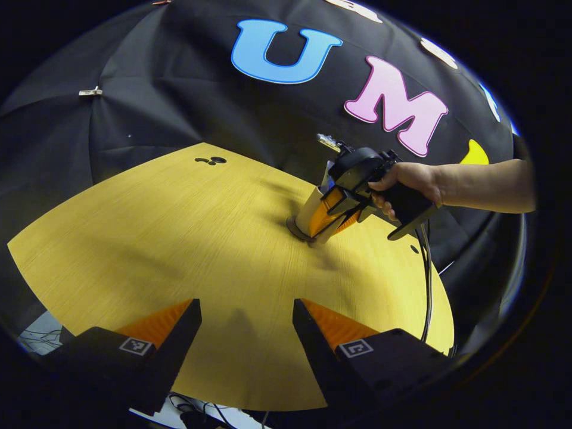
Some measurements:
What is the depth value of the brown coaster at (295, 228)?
That's 15.6 in.
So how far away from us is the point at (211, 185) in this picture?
It's roughly 16.3 in from the lens.
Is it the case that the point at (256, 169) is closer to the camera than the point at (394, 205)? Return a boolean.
false
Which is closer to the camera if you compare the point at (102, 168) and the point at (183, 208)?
The point at (183, 208) is nearer.
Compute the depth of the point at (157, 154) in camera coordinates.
The point at (157, 154) sits about 21.6 in away.
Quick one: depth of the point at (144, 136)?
The point at (144, 136) sits about 18.9 in away.
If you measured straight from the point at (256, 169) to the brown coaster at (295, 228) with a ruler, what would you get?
My estimate is 12.3 in.
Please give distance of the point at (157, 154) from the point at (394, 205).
About 28.8 in.
